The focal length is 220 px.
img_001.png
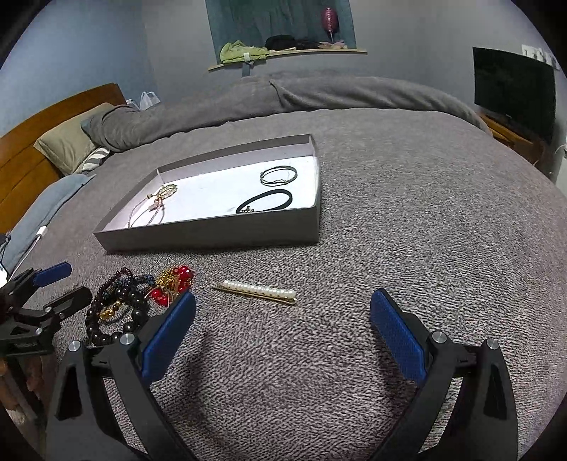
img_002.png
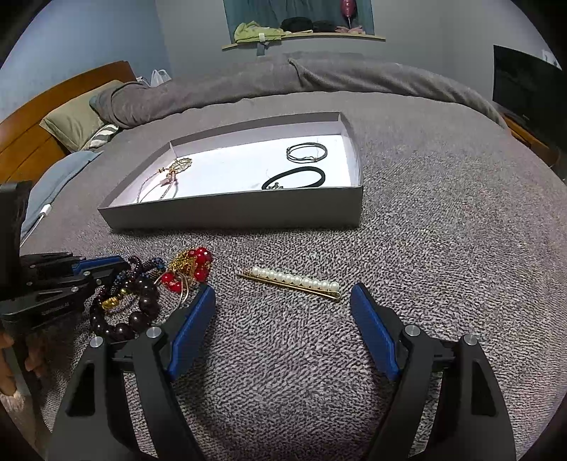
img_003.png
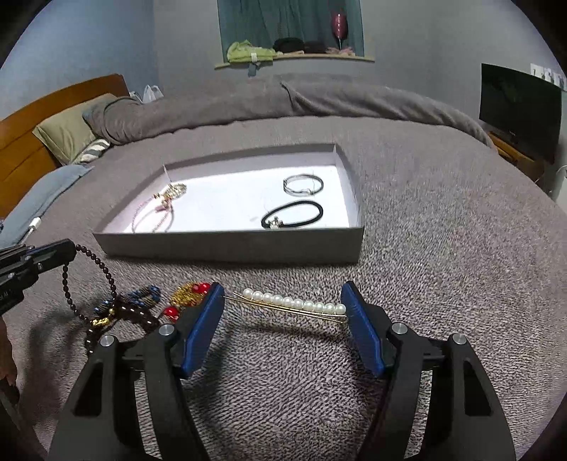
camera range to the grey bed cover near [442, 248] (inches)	6.2
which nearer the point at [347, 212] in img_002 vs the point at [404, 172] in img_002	point at [347, 212] in img_002
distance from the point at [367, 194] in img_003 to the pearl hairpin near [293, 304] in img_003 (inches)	7.0
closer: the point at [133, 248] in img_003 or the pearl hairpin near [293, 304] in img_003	pearl hairpin near [293, 304] in img_003
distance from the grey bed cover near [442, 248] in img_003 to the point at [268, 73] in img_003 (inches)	90.5
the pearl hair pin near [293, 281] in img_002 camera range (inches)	5.0
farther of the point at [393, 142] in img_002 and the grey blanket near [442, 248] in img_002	point at [393, 142] in img_002
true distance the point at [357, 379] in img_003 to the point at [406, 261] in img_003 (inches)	4.1
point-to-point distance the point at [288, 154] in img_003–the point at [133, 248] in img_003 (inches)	9.4
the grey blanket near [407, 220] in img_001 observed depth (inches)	7.0
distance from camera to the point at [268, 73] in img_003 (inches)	69.6
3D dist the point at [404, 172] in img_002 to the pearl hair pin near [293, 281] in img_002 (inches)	6.7
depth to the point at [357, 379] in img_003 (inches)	3.6
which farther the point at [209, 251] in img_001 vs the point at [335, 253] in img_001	point at [209, 251] in img_001
